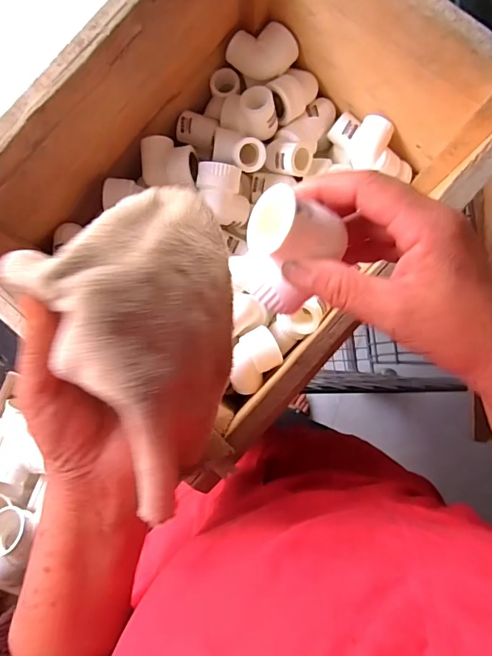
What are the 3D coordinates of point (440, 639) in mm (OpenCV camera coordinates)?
(83, 132, 182)

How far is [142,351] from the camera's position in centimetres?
19.3

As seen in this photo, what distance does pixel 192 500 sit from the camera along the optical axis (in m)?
0.351

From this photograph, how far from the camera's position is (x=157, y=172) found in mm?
455

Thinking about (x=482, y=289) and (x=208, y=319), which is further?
(x=208, y=319)

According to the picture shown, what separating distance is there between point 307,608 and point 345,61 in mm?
467

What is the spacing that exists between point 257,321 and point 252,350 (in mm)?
41

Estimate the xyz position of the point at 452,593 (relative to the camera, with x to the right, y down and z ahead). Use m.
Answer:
(0.097, 0.124, 0.201)

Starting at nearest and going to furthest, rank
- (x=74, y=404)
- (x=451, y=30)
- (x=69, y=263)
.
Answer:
1. (x=69, y=263)
2. (x=74, y=404)
3. (x=451, y=30)

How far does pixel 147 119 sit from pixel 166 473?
1.235 ft

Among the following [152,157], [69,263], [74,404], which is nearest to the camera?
[69,263]

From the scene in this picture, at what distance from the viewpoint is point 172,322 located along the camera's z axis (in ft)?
0.686

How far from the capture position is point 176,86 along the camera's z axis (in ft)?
1.496

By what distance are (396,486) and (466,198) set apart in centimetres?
23.1

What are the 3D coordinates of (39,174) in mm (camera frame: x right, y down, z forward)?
(-179, -134, 373)

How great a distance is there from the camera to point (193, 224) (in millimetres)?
247

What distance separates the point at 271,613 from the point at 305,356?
0.523ft

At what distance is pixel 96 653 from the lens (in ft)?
0.791

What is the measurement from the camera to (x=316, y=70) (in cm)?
47.1

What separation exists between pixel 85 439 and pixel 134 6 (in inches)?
12.94

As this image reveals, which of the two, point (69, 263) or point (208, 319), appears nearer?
point (69, 263)

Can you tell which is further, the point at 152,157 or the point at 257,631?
the point at 152,157

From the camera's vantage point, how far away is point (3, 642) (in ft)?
0.825
